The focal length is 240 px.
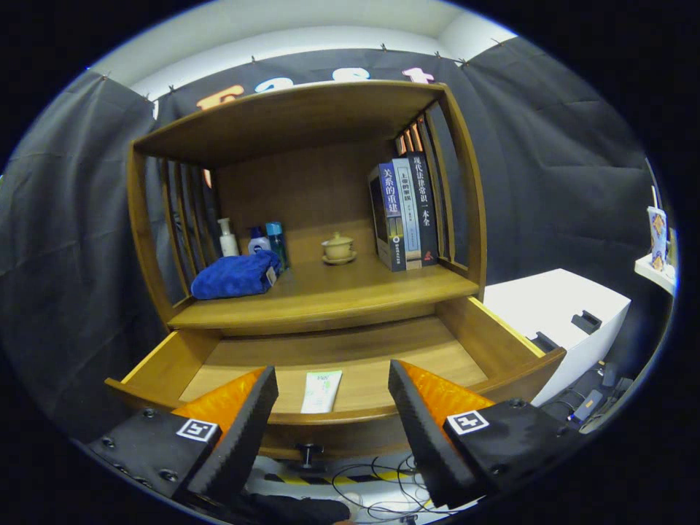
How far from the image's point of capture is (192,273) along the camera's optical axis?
44.3cm

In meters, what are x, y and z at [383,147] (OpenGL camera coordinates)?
(0.101, 0.379, -0.610)

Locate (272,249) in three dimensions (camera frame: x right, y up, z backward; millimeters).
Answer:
(-201, 42, -599)

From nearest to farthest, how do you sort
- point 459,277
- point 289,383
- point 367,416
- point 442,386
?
point 442,386
point 367,416
point 289,383
point 459,277

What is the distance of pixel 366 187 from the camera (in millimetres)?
637

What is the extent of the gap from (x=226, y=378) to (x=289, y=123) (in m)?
0.583

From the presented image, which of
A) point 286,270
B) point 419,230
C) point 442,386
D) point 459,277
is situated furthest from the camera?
point 286,270

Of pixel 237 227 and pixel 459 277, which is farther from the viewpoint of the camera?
pixel 237 227

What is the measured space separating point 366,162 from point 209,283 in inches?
21.03

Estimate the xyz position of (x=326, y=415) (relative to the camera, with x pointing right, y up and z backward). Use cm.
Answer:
(-1.6, -14.1, -15.4)

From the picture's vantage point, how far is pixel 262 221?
635 mm

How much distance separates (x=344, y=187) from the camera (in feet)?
2.076

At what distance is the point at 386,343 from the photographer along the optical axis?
417 millimetres

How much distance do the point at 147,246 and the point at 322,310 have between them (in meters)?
0.331

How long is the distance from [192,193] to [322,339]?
0.488 metres

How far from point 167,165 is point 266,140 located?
24.1cm

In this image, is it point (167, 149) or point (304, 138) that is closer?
point (167, 149)

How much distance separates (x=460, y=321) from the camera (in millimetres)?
367

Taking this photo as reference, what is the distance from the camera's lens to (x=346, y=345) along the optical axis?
0.425 m

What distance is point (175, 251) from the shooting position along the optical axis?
1.261 feet

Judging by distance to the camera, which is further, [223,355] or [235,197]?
[235,197]

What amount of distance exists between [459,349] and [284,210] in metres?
0.575

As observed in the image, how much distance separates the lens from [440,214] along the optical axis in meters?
0.450
